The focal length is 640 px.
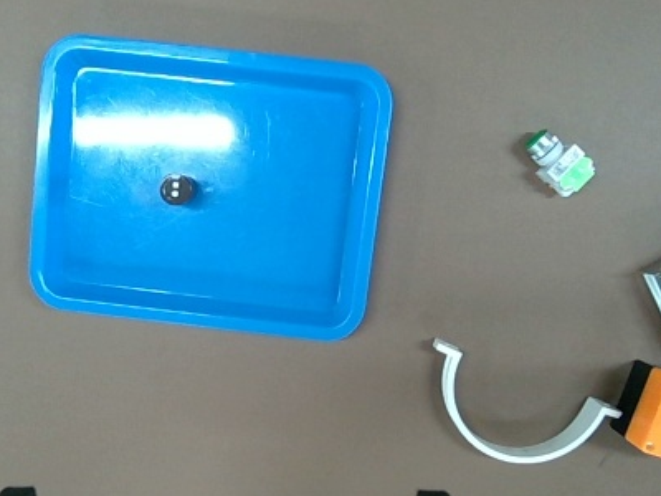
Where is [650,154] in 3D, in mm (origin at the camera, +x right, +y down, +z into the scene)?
(310, -90, 662)

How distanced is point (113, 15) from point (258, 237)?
25.7cm

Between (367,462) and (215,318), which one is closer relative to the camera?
(215,318)

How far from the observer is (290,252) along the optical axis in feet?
2.124

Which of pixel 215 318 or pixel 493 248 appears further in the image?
pixel 493 248

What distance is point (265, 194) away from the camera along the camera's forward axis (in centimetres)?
64.1

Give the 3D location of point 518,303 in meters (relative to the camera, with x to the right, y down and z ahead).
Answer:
(0.188, 0.057, 0.666)

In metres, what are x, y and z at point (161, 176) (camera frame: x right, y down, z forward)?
(-0.170, -0.072, 0.632)

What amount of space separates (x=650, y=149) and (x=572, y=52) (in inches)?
4.82

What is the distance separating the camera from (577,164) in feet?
2.062

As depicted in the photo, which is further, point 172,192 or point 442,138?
point 442,138

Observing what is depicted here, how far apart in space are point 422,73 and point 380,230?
156 millimetres

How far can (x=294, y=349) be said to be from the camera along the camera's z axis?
2.150ft

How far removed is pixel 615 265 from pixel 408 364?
22.8cm

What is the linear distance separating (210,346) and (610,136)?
447 mm

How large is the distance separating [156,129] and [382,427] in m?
0.382

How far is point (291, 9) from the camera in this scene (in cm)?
62.6

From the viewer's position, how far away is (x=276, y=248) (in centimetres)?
64.6

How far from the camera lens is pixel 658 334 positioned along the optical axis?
679 mm

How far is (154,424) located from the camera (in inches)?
25.68

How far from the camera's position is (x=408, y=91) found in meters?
0.641
